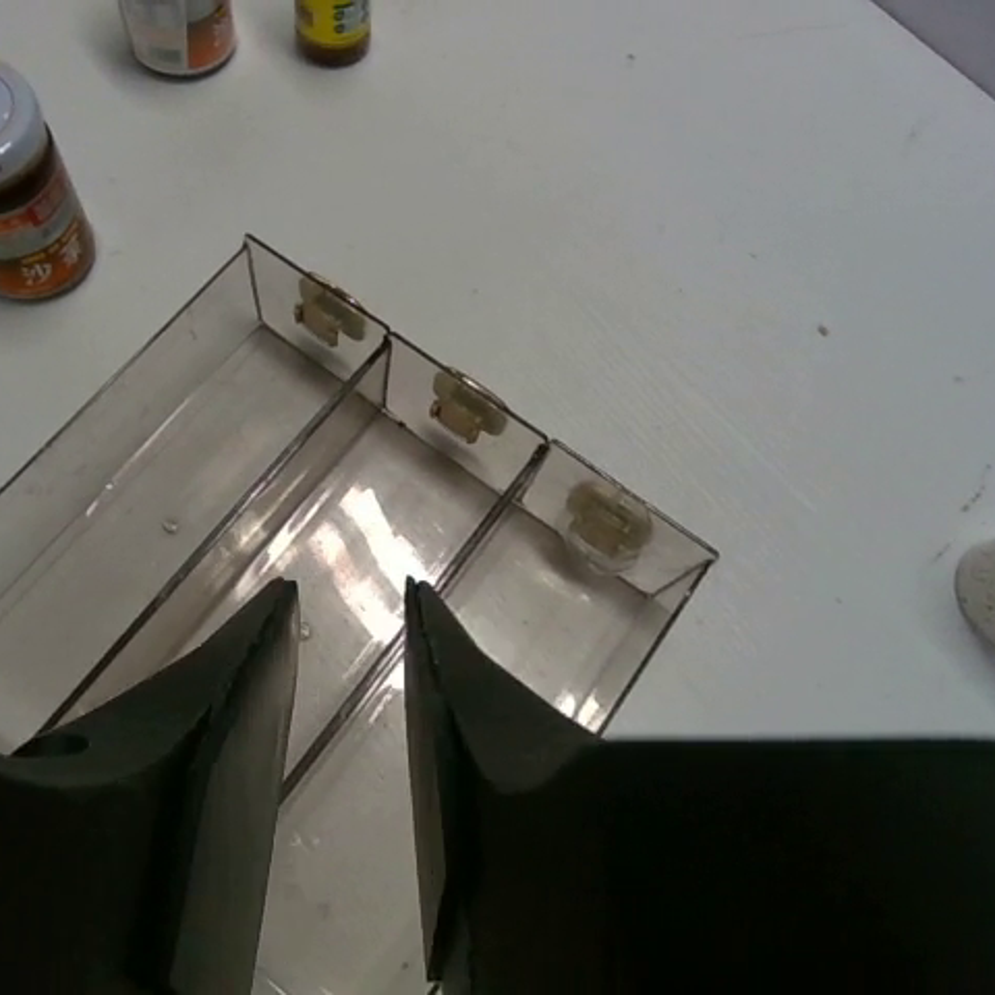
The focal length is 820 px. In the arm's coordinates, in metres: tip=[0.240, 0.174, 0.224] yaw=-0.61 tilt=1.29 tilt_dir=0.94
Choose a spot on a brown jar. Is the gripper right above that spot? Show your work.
Brown jar: pixel (345, 40)
Where the gripper would land: (338, 742)
Gap right in the picture ~ -0.007 m
Gap up in the picture ~ 0.382 m
Picture right, in the arm's axes = (cos(yaw), sin(yaw)) = (cos(-0.61), sin(-0.61)) = (0.820, -0.573)
Picture up, in the arm's axes = (-sin(yaw), cos(yaw)) = (0.573, 0.820)
Move = gap right * picture right + gap up * picture up = -0.007 * (0.820, -0.573) + 0.382 * (0.573, 0.820) = (0.213, 0.317) m
New position = tip + move = (0.240, 0.174) + (0.213, 0.317) = (0.453, 0.491) m
Length of the move = sqrt(0.213**2 + 0.317**2) = 0.382 m
Lined up (within 0.02 m)? 0.382 >= 0.02, so no
